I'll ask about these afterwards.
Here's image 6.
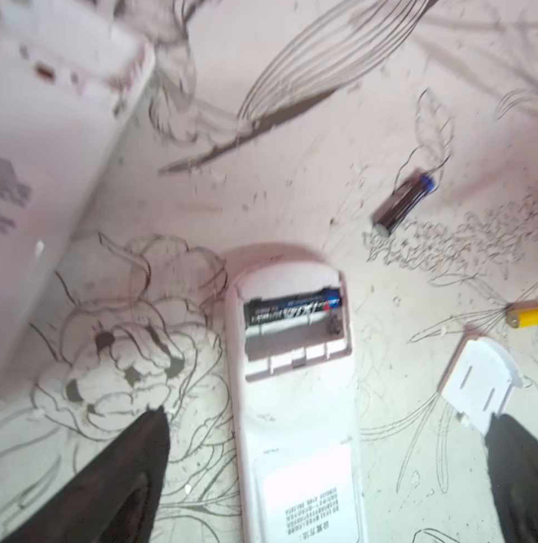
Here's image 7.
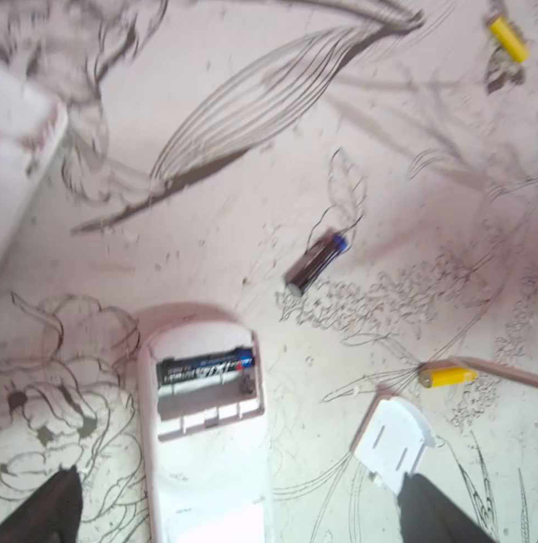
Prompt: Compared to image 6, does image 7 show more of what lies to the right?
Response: Yes.

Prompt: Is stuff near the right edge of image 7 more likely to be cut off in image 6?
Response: Yes.

